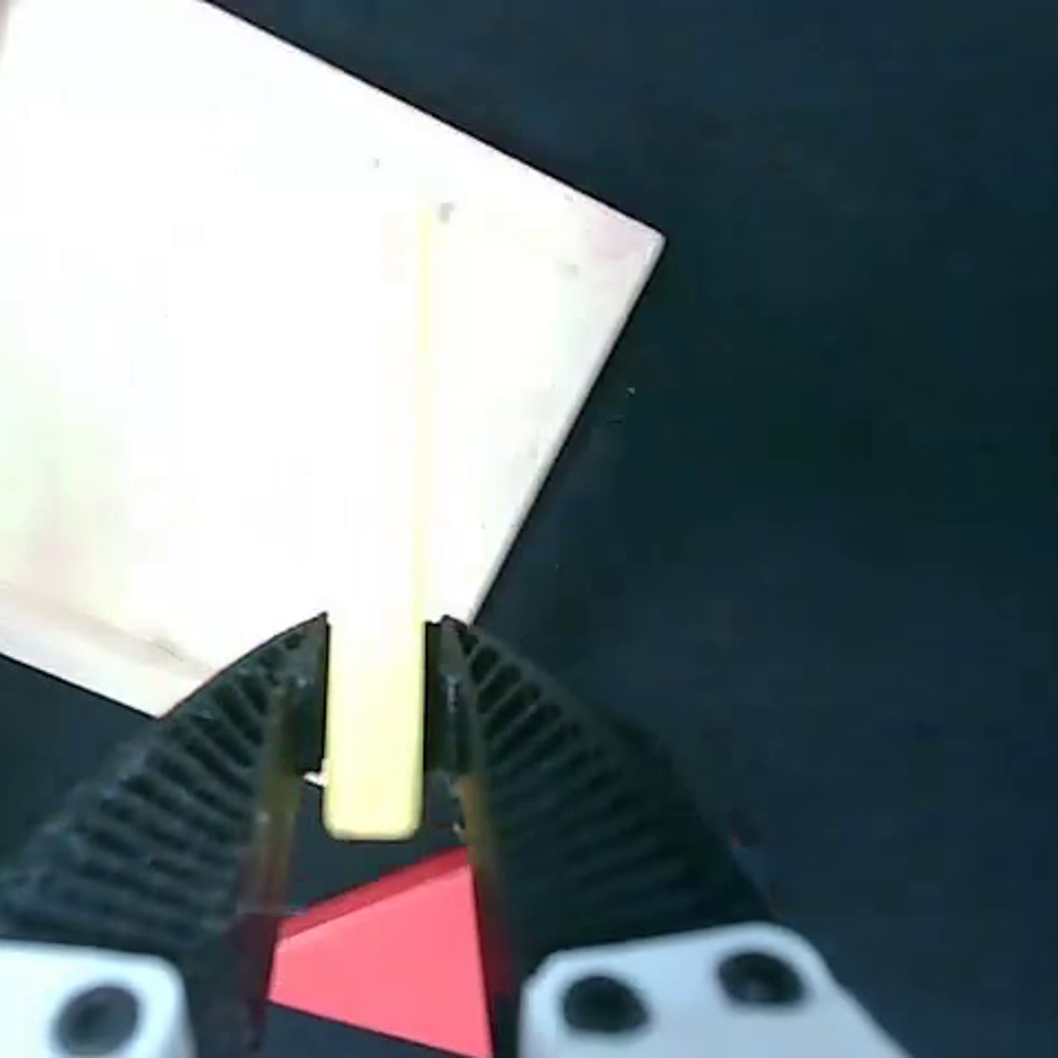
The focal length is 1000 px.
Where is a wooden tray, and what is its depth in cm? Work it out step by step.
Position in the image: (128, 225)
Edges: (53, 671), (307, 56)
Apparent span = √((307 - 53)² + (671 - 56)²) = 665 px
Physical span ≈ 12.1 cm
Distance from the camera = focal length × physical span / apparent span = 1000 × 12.1 / 665 = 18.2 cm
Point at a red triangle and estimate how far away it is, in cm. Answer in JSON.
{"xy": [384, 957], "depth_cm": 21.8}
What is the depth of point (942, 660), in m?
0.19
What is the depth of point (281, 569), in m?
0.19
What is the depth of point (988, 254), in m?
0.17
